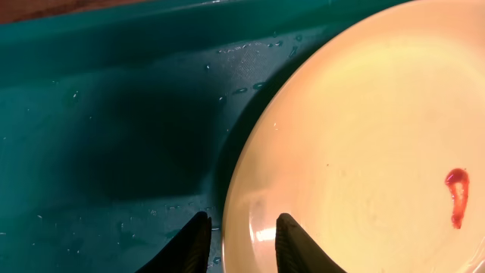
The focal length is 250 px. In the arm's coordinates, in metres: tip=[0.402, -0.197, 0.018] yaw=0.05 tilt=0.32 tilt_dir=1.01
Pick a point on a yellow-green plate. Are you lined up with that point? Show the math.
Yellow-green plate: pixel (364, 136)
Going straight down, the gripper lands at: (236, 209)
Error right in the picture ≈ 0.060 m
Error up in the picture ≈ 0.030 m
Picture right, in the arm's axes = (cos(yaw), sin(yaw)) = (cos(0.05), sin(0.05)) = (0.999, 0.050)
Picture up, in the arm's axes = (-sin(yaw), cos(yaw)) = (-0.050, 0.999)
Move = error right · picture right + error up · picture up = 0.060 · (0.999, 0.050) + 0.030 · (-0.050, 0.999) = (0.058, 0.033) m
Goal = tip + move = (0.402, -0.197) + (0.058, 0.033) = (0.460, -0.164) m
Length of the move = √(0.058² + 0.033²) = 0.067 m
Lined up (within 0.02 m)? 0.067 ≥ 0.02, so no
